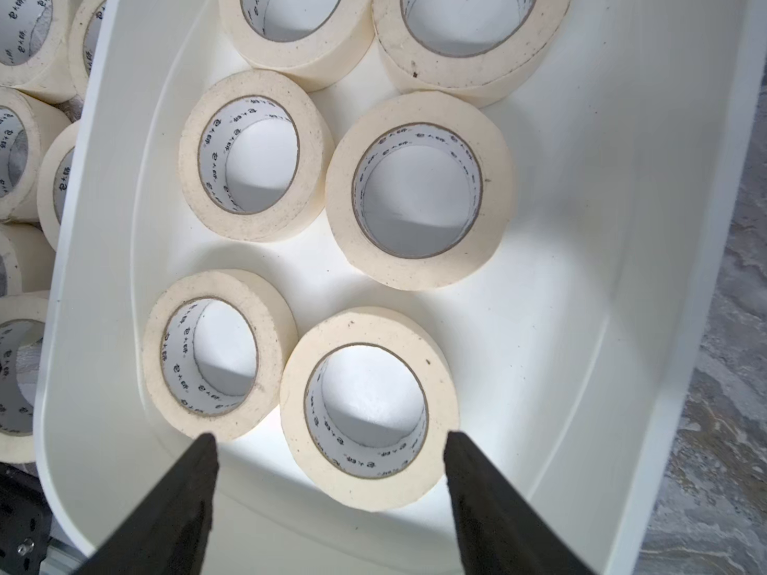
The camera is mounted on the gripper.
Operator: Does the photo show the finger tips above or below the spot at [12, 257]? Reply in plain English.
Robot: In the photo, the finger tips are below the spot at [12, 257].
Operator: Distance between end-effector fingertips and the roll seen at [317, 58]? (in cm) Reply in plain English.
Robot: Straight-line range from the fingertips to the roll seen at [317, 58]: 23.3 centimeters.
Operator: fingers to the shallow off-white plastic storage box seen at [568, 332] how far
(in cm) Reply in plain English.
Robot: The Euclidean distance from the gripper fingertips to the shallow off-white plastic storage box is 19.3 centimeters.
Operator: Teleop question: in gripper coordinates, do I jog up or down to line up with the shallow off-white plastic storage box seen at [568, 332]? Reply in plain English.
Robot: In the end effector's frame, pointing straight at the shallow off-white plastic storage box seen at [568, 332] requires the gripper to move down.
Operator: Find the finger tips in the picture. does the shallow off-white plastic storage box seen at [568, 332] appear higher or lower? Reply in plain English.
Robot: In the picture, the shallow off-white plastic storage box seen at [568, 332] appears higher than the finger tips.
